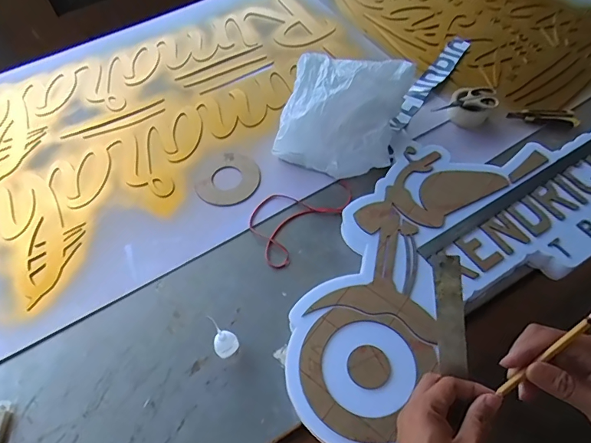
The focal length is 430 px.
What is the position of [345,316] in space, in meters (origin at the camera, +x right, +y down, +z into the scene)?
(0.092, 0.175, 0.791)

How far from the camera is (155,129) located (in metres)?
1.154

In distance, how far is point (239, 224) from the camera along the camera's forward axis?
0.978 meters

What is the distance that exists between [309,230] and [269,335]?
0.248 meters

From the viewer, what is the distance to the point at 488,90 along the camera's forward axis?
115.2cm

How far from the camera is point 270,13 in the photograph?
55.99 inches

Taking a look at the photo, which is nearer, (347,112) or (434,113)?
(347,112)

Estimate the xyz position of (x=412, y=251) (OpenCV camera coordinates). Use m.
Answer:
(0.238, 0.060, 0.866)

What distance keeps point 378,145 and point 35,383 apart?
34.00 inches

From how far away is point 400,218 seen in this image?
912 millimetres

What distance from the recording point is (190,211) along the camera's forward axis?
992 mm

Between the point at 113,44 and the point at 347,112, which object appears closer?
the point at 347,112

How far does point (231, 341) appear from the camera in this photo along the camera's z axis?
792 mm

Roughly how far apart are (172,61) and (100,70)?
0.713ft

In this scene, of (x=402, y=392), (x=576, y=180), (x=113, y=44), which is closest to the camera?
(x=402, y=392)

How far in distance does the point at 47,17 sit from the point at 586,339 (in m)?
2.096

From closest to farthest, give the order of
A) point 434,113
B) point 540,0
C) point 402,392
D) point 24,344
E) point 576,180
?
point 402,392 → point 24,344 → point 576,180 → point 434,113 → point 540,0

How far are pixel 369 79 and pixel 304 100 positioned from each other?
0.524 ft

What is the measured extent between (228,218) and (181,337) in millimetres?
288

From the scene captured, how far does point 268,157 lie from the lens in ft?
3.494

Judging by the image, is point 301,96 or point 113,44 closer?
point 301,96

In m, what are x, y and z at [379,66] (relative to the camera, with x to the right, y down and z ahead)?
(0.199, -0.369, 1.016)

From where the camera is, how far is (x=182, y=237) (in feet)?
3.124
